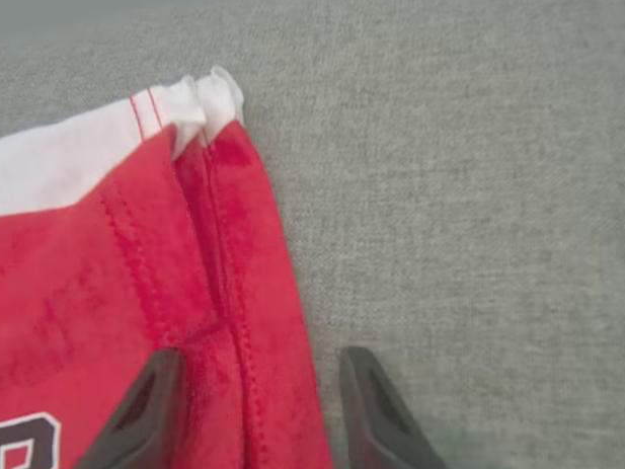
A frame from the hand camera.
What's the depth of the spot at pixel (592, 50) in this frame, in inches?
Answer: approximately 5 inches
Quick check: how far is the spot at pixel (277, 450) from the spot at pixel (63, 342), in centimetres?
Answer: approximately 5 centimetres
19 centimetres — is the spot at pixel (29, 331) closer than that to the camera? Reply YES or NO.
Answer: YES
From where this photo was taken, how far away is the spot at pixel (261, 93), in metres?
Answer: approximately 0.15 metres
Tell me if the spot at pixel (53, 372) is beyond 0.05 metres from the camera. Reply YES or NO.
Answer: YES
